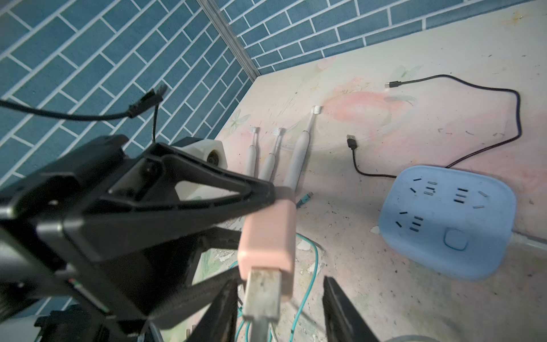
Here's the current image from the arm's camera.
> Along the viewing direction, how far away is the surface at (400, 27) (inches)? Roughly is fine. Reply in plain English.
The range from the camera to the surface at (400, 27) is 17 inches.
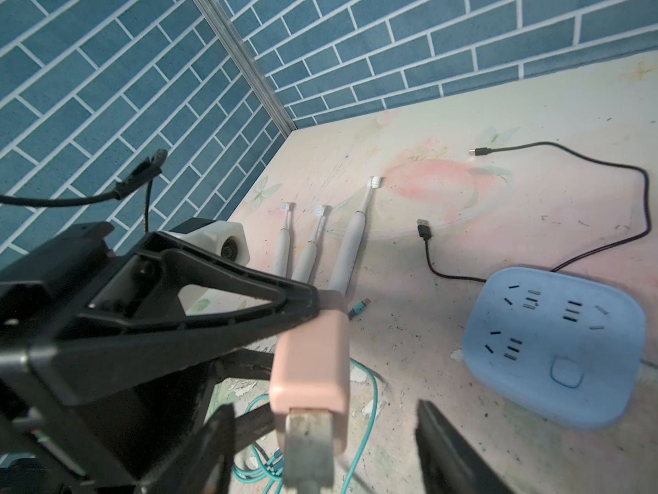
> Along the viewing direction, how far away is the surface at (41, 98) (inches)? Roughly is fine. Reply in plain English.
The range from the camera to the surface at (41, 98) is 18 inches.
